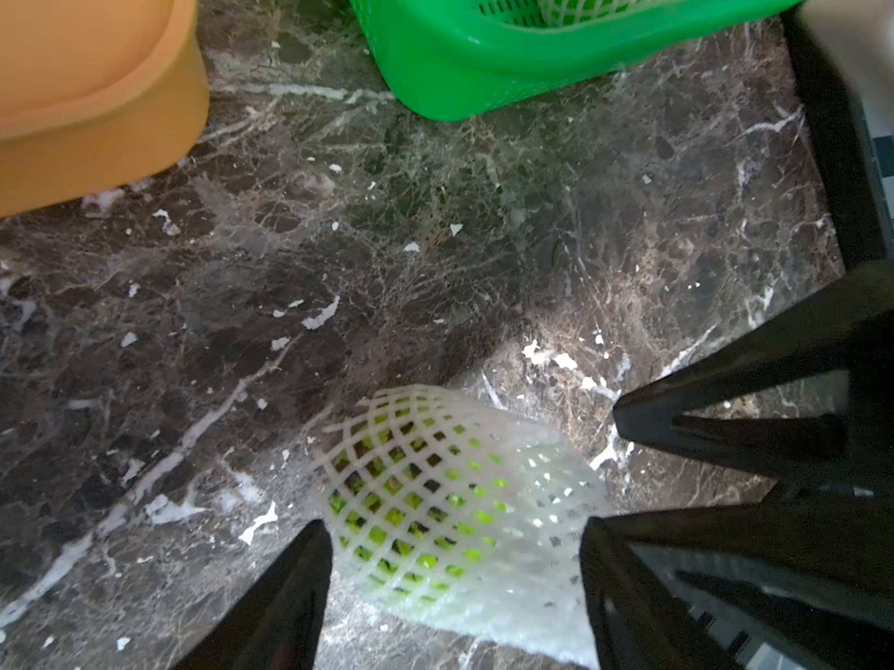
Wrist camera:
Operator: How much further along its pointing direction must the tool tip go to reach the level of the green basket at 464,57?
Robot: 8.2 centimeters
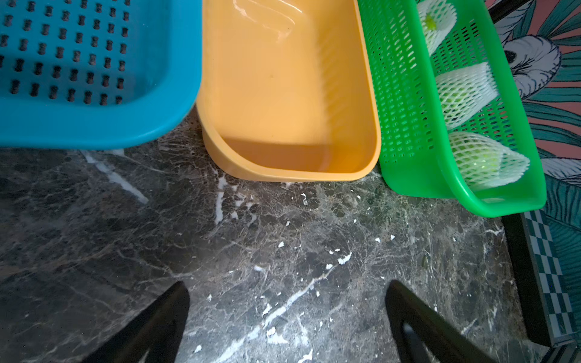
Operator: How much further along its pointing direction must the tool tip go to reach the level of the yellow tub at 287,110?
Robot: 17.2 centimeters
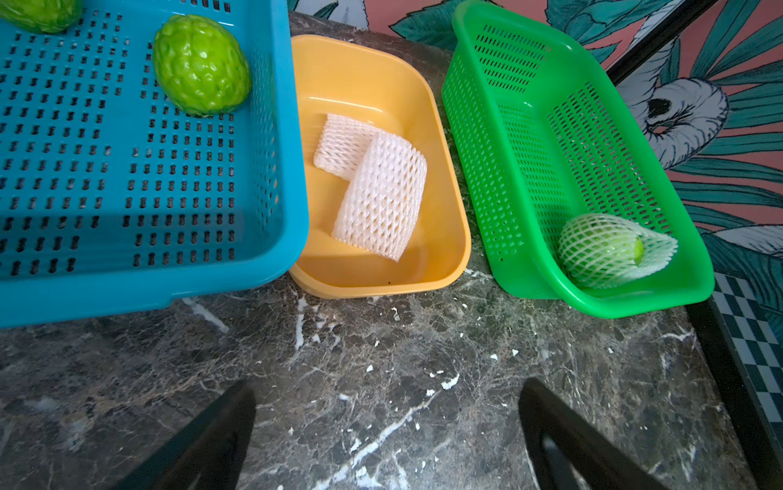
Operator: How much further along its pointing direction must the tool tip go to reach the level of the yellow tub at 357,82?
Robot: 29.2 centimeters
